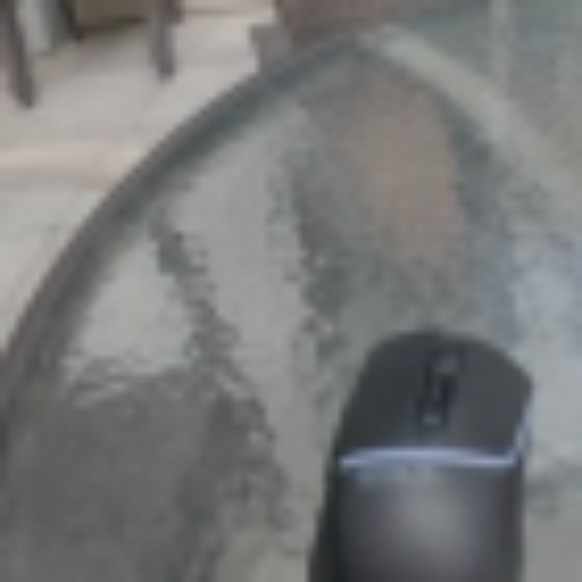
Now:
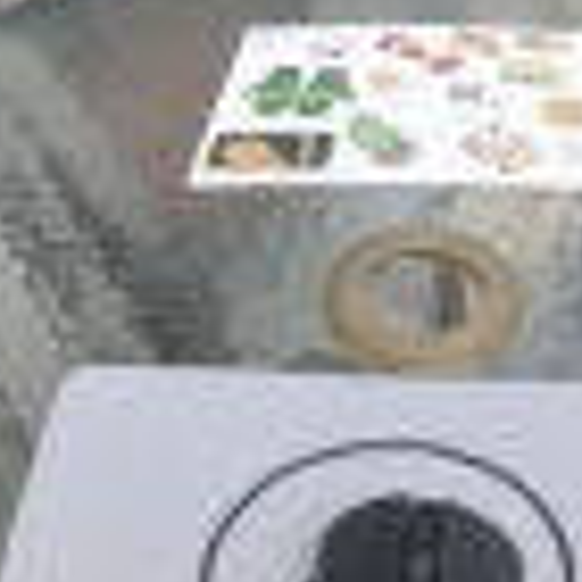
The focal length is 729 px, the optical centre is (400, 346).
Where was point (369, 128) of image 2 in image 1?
out of view
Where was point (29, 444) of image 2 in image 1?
out of view
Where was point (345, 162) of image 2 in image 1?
out of view
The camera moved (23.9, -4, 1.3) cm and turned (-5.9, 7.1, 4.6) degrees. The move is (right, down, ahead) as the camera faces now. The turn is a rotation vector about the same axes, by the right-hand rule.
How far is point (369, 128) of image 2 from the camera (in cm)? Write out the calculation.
Same point in image 1: out of view, so can't triangulate
Depth ≈ 35.9 cm
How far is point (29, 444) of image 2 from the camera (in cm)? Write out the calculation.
Same point in image 1: out of view, so can't triangulate
Depth ≈ 25.1 cm
